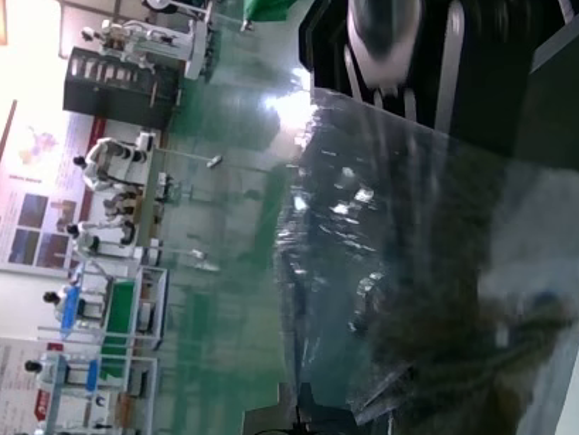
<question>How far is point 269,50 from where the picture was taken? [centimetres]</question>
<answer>431.7 centimetres.</answer>
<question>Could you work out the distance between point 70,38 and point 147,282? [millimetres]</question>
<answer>I'd say 4170 millimetres.</answer>
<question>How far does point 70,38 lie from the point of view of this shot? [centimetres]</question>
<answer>Estimated at 829.3 centimetres.</answer>
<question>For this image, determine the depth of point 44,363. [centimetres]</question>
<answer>629.9 centimetres or so.</answer>
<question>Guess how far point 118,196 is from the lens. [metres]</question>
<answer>The depth is 4.975 metres.</answer>
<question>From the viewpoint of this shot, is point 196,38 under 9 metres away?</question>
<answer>yep</answer>
